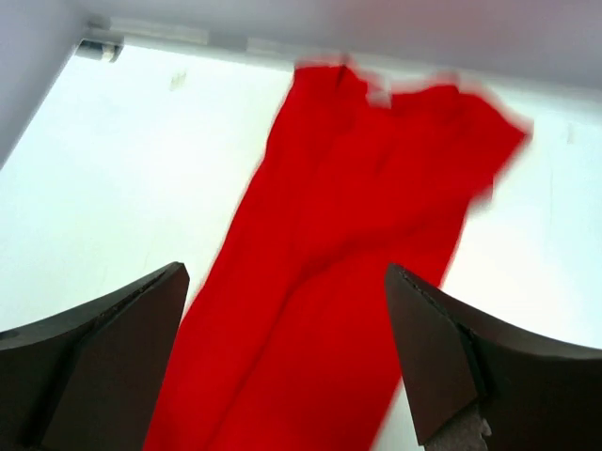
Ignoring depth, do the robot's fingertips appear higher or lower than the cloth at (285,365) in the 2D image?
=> Higher.
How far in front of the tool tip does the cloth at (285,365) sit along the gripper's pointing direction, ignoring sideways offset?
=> 4.5 cm.
